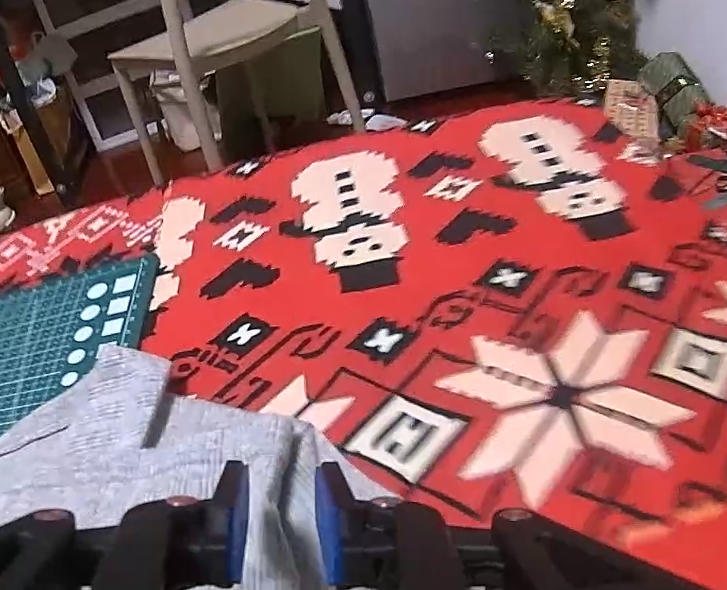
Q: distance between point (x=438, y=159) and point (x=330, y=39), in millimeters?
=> 837
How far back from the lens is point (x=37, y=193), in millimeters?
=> 1634
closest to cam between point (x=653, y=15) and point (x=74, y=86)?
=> point (x=653, y=15)
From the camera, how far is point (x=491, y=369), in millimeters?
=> 234
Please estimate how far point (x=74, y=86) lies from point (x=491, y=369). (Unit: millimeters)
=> 1838
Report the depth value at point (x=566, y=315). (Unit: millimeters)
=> 249
